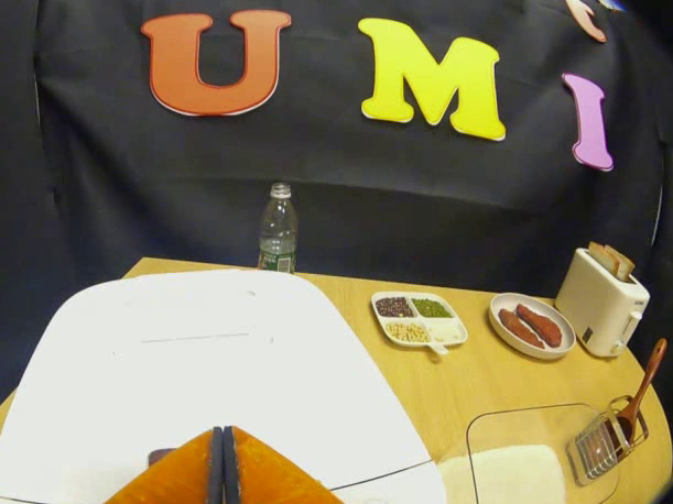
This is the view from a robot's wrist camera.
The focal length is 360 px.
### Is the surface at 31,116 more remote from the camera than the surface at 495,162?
no

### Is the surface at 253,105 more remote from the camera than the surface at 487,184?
no

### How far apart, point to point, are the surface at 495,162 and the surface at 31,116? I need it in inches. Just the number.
40.4

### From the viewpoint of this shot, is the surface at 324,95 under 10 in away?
no

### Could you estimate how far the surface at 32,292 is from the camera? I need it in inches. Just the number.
21.7

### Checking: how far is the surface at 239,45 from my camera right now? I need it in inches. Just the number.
22.8

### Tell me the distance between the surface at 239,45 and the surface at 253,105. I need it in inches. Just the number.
6.1

